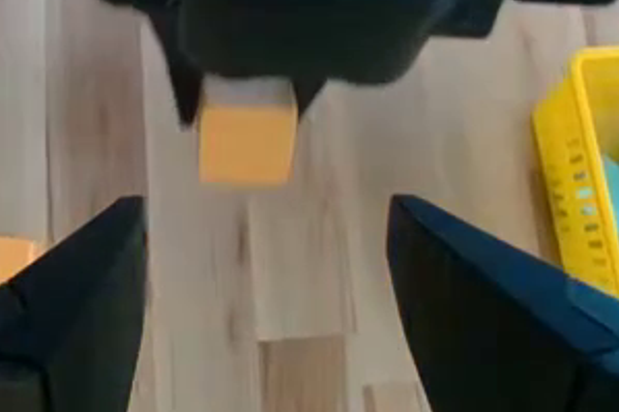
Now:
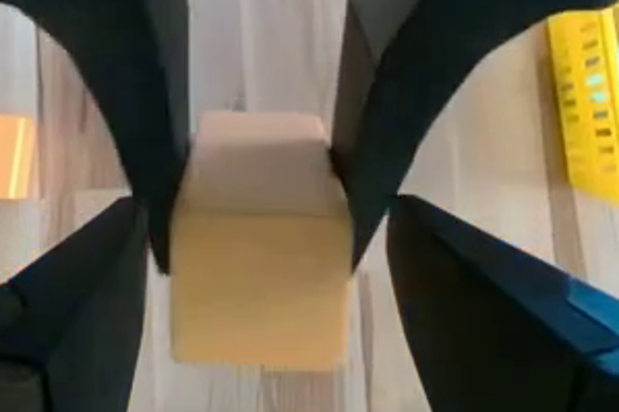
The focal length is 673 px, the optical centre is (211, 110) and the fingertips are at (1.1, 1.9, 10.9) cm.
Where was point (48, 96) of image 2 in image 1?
[57, 224]
